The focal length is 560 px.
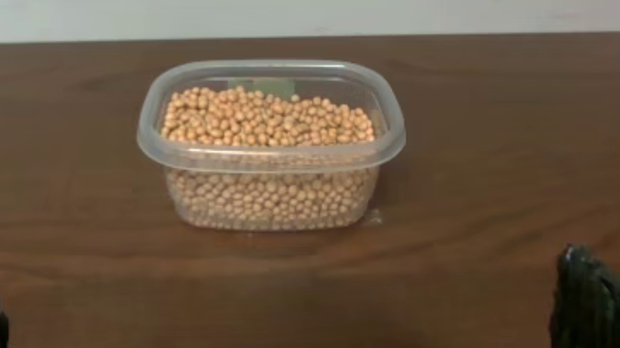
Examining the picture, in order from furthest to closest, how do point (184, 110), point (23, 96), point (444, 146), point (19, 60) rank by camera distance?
point (19, 60) → point (23, 96) → point (444, 146) → point (184, 110)

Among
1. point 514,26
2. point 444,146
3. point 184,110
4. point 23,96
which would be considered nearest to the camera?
point 184,110

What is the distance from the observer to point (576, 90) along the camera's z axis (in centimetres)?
54.4

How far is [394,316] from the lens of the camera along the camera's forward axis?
315 mm

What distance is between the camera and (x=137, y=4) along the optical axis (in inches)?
22.55

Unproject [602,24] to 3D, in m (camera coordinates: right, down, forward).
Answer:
(0.343, -0.177, 0.669)

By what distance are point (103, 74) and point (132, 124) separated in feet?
0.34

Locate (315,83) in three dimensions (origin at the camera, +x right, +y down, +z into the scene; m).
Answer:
(0.004, -0.065, 0.393)

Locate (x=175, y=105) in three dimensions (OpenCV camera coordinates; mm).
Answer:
(-90, -46, 363)

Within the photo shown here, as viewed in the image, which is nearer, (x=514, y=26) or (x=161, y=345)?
(x=161, y=345)

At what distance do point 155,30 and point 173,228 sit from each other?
315 mm

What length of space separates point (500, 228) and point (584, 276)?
29.9 centimetres

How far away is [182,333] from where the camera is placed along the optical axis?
0.30 metres

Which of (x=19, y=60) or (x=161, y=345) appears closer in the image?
(x=161, y=345)

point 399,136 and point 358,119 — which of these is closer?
point 399,136

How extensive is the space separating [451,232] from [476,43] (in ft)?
1.07

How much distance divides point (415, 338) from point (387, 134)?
0.11 metres

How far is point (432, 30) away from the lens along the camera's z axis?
2.106 feet

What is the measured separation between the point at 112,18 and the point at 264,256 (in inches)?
14.58

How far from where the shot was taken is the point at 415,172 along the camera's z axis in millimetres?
423

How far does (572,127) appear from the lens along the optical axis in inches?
19.16

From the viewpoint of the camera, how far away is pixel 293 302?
31.8cm

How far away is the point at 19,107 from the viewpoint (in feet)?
1.54
